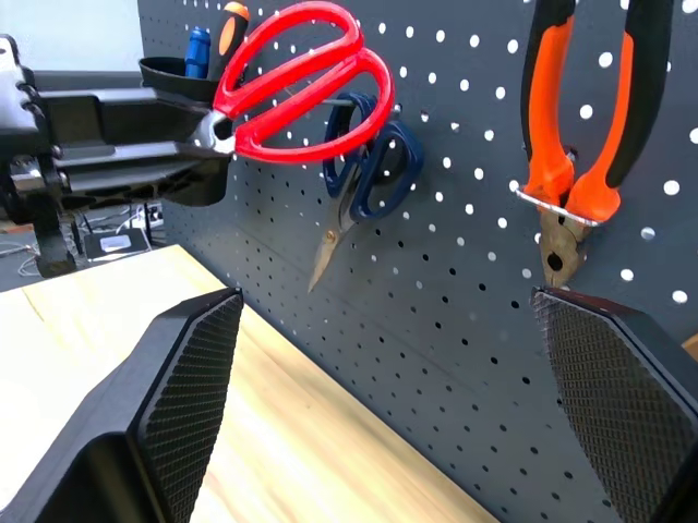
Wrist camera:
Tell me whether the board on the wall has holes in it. Yes, the board is covered in rows of small holes.
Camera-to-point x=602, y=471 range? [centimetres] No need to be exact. about 8 cm
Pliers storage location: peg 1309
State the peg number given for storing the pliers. Peg 1309
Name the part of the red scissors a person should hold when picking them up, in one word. Handles
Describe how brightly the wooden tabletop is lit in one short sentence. The wooden tabletop is brightly lit and looks washed out in places.
